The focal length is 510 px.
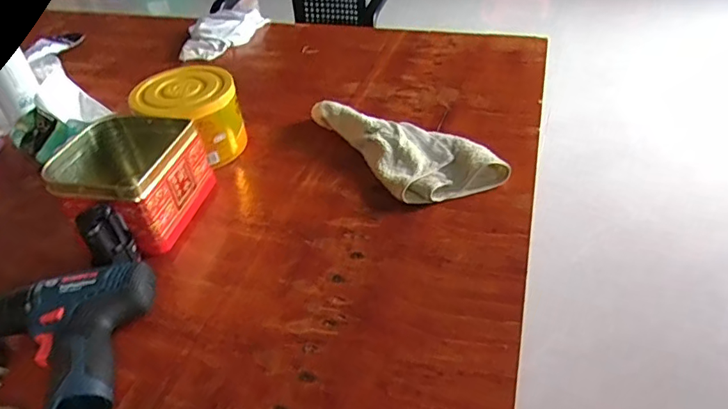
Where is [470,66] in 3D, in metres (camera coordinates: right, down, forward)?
(0.183, -0.238, 0.870)

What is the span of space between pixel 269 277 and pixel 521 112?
18.02 inches

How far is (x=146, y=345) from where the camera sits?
1.599ft

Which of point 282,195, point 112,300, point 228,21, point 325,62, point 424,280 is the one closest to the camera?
point 112,300

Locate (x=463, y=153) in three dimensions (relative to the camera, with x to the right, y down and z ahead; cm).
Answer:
(12.8, -6.6, 65.1)

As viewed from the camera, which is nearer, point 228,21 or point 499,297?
point 499,297

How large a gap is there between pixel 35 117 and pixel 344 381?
624 mm

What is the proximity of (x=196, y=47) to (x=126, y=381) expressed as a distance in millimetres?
720

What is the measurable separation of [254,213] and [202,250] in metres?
0.078

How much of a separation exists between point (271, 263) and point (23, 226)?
1.088 ft

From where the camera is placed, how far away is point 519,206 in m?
0.598

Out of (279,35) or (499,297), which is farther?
(279,35)

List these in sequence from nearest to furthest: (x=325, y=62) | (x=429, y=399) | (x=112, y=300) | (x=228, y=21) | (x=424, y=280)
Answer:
(x=429, y=399), (x=112, y=300), (x=424, y=280), (x=325, y=62), (x=228, y=21)

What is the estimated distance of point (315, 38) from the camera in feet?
3.382

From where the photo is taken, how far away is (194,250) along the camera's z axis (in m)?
0.588

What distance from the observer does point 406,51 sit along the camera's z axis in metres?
0.952

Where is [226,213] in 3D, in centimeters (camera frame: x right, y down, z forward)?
(-17.2, 1.2, 63.4)

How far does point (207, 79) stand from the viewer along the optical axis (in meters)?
0.700

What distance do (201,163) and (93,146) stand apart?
134 millimetres

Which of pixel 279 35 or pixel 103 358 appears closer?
pixel 103 358

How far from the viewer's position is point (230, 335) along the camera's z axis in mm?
491

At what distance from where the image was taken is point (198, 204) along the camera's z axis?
63.6cm

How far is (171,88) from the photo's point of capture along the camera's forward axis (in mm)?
686
